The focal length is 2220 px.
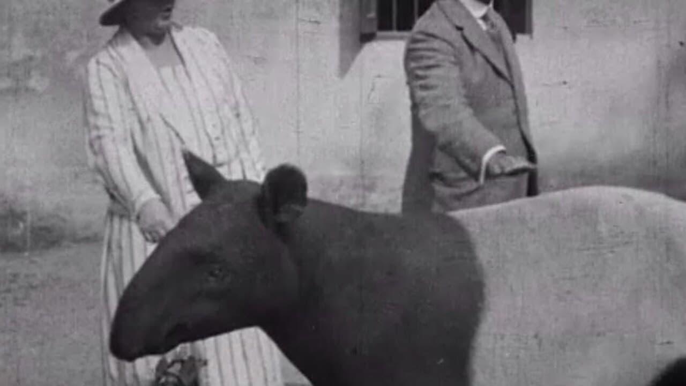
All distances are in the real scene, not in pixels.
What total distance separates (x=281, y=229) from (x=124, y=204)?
60.8 inches

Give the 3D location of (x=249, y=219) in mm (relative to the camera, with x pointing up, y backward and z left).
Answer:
(-60, -5016, 211)

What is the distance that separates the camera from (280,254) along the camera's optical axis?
5.05 m

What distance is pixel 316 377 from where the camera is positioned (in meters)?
5.21

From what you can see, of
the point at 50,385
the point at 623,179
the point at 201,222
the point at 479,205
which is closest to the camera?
the point at 201,222

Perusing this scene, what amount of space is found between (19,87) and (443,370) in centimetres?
610

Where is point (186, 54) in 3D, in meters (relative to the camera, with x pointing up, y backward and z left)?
(0.41, -6.64, 0.47)

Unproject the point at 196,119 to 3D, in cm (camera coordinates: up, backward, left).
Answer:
(22, -661, 44)

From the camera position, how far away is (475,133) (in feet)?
20.6

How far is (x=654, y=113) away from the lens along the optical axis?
10.8 m

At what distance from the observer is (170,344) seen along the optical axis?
5.04m

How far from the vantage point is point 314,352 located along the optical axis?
5164 mm

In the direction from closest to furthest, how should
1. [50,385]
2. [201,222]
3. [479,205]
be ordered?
[201,222] → [479,205] → [50,385]

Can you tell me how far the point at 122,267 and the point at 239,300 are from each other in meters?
1.71

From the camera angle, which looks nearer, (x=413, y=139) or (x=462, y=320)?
(x=462, y=320)

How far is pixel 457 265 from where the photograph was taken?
518cm

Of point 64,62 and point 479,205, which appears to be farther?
point 64,62

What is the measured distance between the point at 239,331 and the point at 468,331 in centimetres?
169

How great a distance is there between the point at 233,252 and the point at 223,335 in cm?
167

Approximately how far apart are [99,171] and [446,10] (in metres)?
1.17

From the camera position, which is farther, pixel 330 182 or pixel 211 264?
pixel 330 182

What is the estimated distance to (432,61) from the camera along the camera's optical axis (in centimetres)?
669

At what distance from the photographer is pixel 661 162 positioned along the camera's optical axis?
35.4ft
